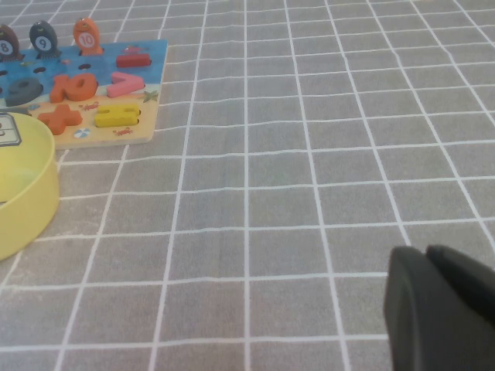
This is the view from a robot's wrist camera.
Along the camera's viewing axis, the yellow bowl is 13.7 inches out.
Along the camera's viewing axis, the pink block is 16.7 inches out.
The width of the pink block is 1.2 inches.
